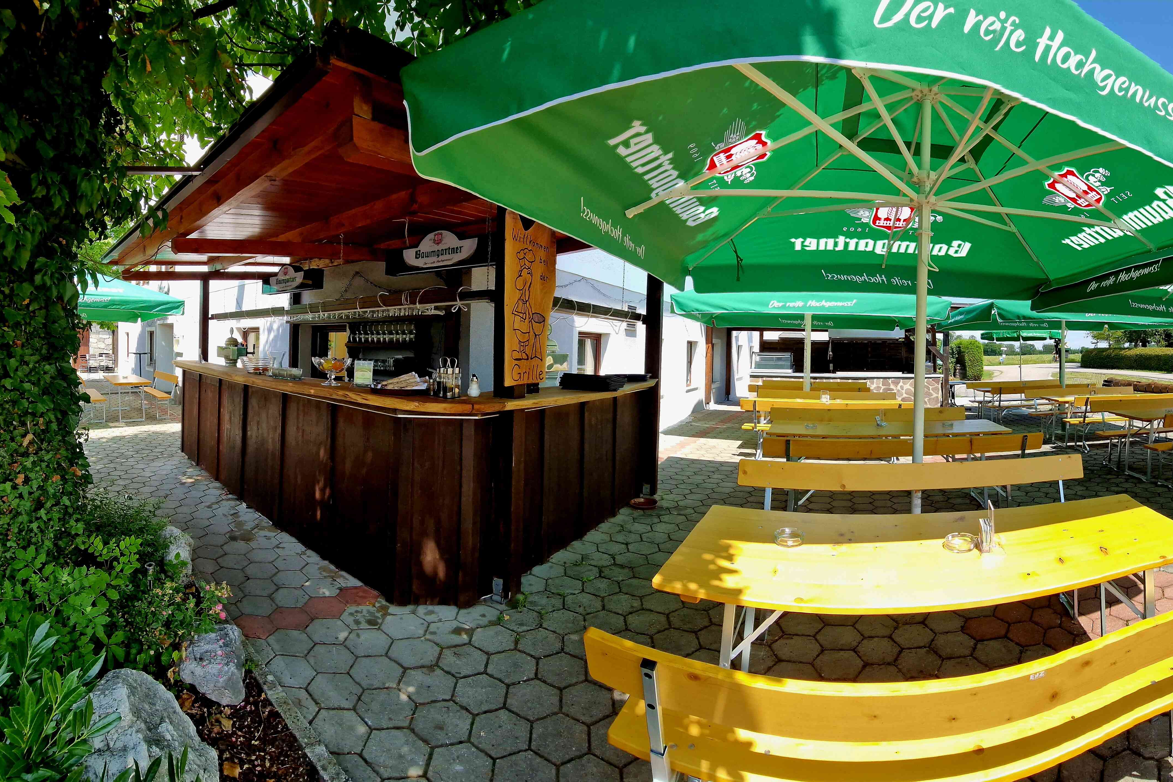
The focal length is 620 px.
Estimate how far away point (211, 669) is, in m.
2.543
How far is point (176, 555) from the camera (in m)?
3.609
